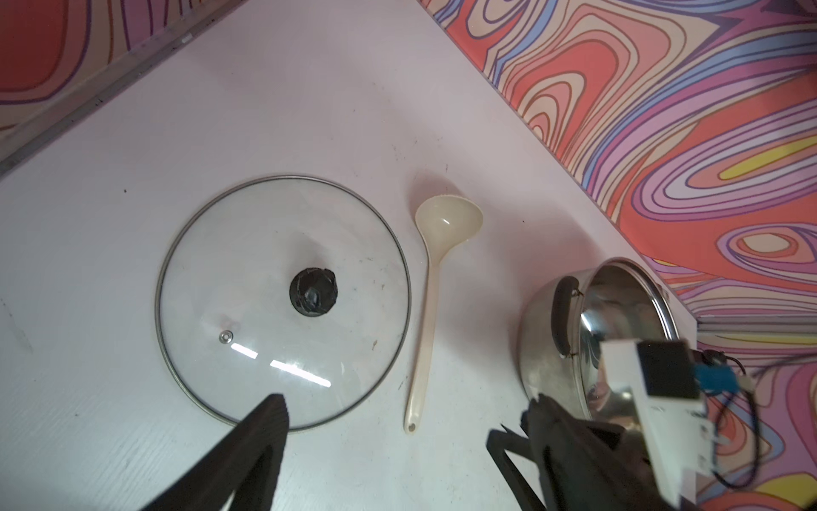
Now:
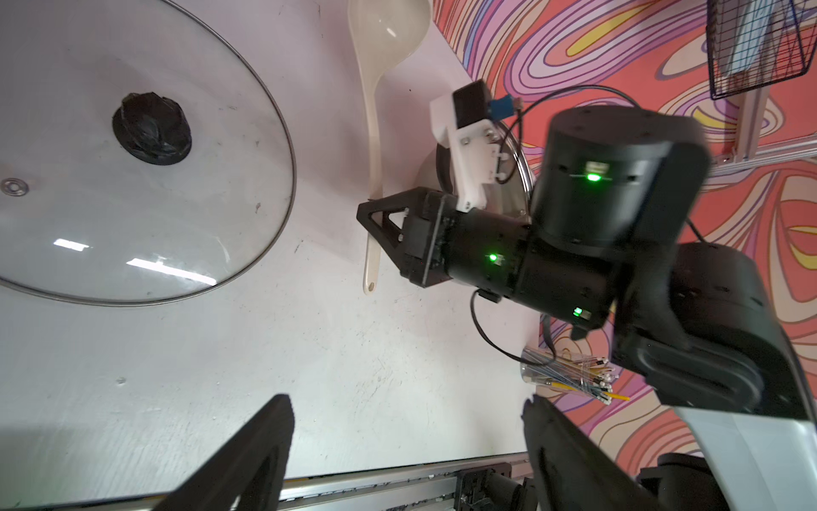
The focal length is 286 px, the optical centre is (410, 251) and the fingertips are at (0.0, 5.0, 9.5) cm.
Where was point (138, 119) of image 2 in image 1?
[306, 290]
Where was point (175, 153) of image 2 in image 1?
[324, 311]
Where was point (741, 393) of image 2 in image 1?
out of view
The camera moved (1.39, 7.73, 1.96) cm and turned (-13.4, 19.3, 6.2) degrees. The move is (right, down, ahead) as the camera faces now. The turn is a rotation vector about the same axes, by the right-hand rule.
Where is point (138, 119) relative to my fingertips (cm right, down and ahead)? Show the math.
Same point in image 1: (306, 290)
Lens distortion: small, but non-square pixels can throw off triangulation
Estimated depth ≈ 19.7 cm
Right of the camera ≈ -18.8 cm
Down from the camera ≈ -8.5 cm
Offset = (right, down, depth) − fingertips = (-18.8, -8.5, 19.7) − (0.0, 5.0, 9.5) = (-18.8, -13.5, 10.2) cm
Between the fingers? no
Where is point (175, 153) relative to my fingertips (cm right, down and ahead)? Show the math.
Same point in image 1: (324, 311)
Lens distortion: small, but non-square pixels can throw off triangulation
Estimated depth ≈ 21.6 cm
Right of the camera ≈ -17.8 cm
Down from the camera ≈ -6.9 cm
Offset = (right, down, depth) − fingertips = (-17.8, -6.9, 21.6) − (0.0, 5.0, 9.5) = (-17.8, -11.9, 12.1) cm
Between the fingers? no
